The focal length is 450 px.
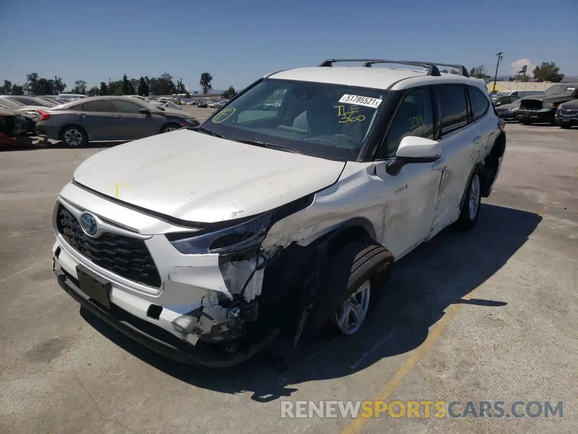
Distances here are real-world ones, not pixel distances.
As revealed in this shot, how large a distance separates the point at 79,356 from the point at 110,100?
38.7ft

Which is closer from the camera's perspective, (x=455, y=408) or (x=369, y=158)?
(x=455, y=408)

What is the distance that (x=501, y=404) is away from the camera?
2877 millimetres

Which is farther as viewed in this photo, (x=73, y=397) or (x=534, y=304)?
(x=534, y=304)

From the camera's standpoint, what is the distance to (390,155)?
364 centimetres

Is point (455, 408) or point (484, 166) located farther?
point (484, 166)

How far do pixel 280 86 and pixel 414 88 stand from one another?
4.23 feet

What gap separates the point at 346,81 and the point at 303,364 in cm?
244

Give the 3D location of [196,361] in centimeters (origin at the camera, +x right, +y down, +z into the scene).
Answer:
(-52, 82, 257)

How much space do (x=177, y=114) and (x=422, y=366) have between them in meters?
12.5

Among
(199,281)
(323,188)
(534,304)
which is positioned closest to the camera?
(199,281)

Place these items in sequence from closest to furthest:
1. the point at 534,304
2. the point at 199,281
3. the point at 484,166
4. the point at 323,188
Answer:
the point at 199,281
the point at 323,188
the point at 534,304
the point at 484,166

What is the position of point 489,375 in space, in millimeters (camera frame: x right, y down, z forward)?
(1390, 1097, 3141)

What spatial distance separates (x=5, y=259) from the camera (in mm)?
4680

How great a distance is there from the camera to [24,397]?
275 cm

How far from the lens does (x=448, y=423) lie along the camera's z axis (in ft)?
8.92

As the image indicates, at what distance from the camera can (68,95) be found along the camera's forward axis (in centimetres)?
3628

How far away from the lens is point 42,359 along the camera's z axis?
122 inches

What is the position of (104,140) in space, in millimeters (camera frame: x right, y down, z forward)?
(-5528, -2275, 13562)

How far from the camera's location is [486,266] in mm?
4938

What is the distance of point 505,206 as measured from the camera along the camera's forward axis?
743 centimetres

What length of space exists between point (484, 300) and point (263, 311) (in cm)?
243

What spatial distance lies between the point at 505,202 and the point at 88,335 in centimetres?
682
